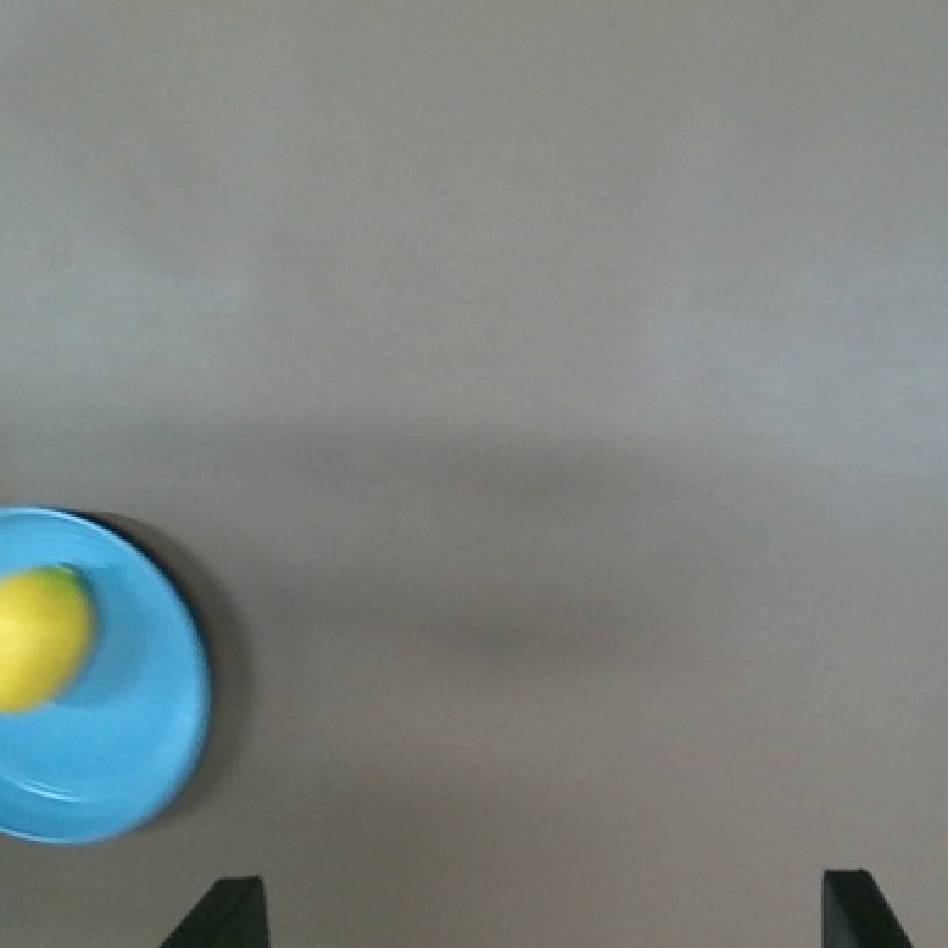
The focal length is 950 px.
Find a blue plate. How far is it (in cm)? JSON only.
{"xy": [81, 768], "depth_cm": 55.8}
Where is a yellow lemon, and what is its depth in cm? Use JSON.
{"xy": [15, 647], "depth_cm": 49.8}
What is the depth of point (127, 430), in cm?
54.0
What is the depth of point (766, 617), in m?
0.51
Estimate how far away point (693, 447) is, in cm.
50.3
